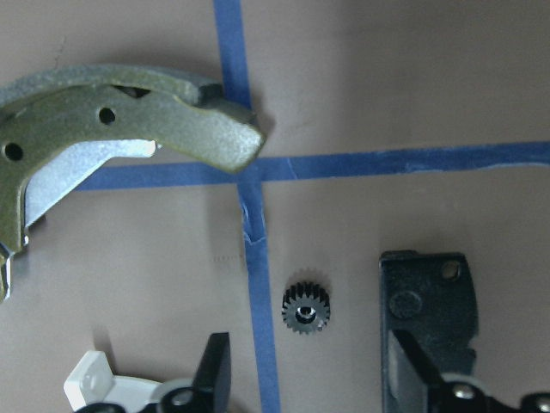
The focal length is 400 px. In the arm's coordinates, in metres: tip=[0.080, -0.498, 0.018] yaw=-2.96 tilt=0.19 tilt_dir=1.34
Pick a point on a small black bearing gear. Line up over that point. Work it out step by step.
Small black bearing gear: at (306, 307)
Where the gripper would land: (308, 327)
Gap right in the image ≈ -0.002 m
Gap up in the image ≈ 0.006 m
Image right, in the arm's axes = (cos(yaw), sin(yaw)) = (cos(-2.96), sin(-2.96)) = (-0.984, -0.181)
Image up, in the arm's axes = (-sin(yaw), cos(yaw)) = (0.181, -0.984)
Move = gap right × image right + gap up × image up = -0.002 × (-0.984, -0.181) + 0.006 × (0.181, -0.984) = (0.003, -0.006) m
Target = tip + move = (0.080, -0.498) + (0.003, -0.006) = (0.083, -0.504) m
Distance to move = √(0.003² + (-0.006)²) = 0.007 m
Already lined up (within 0.02 m)? 0.007 < 0.02, so yes
